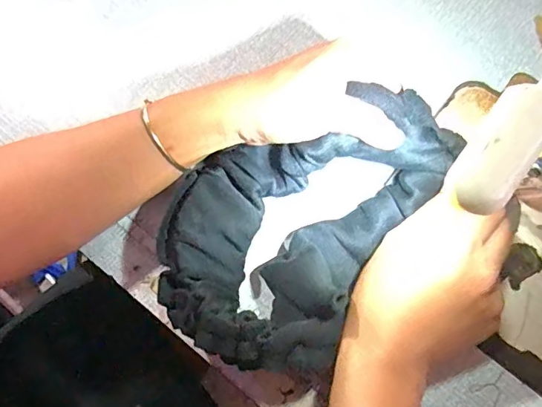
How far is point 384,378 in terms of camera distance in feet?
0.882

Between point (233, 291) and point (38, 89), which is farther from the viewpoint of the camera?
point (38, 89)

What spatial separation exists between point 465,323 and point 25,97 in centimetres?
37.1

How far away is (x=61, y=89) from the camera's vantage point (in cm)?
38.5

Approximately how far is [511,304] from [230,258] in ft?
0.676

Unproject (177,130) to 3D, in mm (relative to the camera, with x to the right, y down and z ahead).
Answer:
(-63, -49, 308)

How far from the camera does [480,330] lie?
0.923 feet

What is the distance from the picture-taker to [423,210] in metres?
0.308

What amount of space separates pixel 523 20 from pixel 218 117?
287 mm

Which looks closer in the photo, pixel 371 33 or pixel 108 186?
pixel 108 186

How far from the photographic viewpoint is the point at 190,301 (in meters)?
0.286

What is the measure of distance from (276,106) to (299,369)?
18.1 cm

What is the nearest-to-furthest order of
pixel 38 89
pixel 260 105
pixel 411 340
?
pixel 411 340 < pixel 260 105 < pixel 38 89

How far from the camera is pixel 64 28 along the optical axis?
0.393 metres

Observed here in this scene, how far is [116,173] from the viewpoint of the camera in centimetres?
30.1

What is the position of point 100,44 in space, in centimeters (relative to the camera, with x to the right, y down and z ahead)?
(-14.4, -13.4, 39.0)

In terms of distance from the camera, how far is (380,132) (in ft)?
0.998

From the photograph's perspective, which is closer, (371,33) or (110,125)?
(110,125)

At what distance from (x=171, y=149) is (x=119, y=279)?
0.106 metres

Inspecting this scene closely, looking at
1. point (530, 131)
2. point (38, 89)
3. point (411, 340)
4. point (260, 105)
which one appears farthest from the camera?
point (38, 89)

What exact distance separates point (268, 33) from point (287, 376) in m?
0.276

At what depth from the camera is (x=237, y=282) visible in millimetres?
328

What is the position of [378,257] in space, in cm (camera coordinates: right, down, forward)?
(7.0, 3.5, 30.3)
